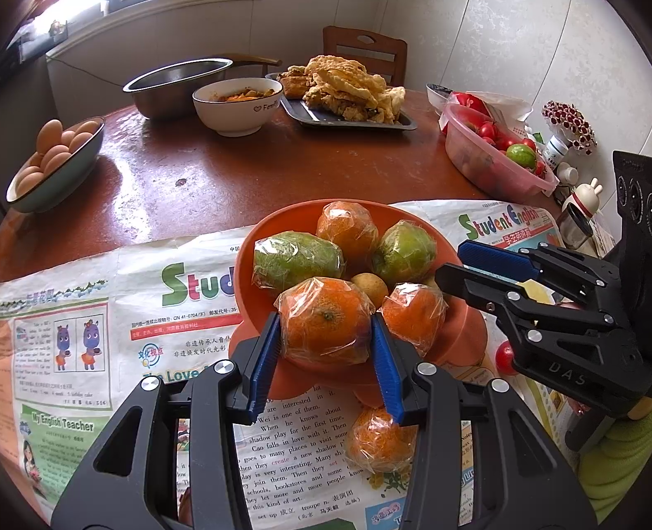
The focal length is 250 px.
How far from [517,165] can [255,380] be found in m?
0.324

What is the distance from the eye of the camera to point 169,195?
0.665 ft

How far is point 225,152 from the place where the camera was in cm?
25.1

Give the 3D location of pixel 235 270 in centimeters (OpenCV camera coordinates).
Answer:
(-5.1, 0.3, 13.8)

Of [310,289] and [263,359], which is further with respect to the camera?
[310,289]

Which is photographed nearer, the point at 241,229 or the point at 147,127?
the point at 241,229

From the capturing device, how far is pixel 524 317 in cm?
8.9

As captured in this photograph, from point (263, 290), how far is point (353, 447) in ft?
0.324

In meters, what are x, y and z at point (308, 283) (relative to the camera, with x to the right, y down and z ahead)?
(-0.008, 0.008, 0.112)

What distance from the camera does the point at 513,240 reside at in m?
0.243

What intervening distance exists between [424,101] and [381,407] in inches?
26.38

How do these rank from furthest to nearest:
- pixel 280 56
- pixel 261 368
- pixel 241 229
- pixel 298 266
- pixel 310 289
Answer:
pixel 280 56
pixel 241 229
pixel 298 266
pixel 310 289
pixel 261 368

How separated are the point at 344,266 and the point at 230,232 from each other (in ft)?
0.301

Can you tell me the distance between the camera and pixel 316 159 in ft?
0.866

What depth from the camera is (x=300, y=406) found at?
0.414ft

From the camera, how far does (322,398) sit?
0.131 meters

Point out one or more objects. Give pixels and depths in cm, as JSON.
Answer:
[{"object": "orange bowl", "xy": [275, 221], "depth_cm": 16.6}, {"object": "wrapped orange", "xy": [324, 320], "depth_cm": 10.1}]

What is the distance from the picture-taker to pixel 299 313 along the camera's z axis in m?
0.102
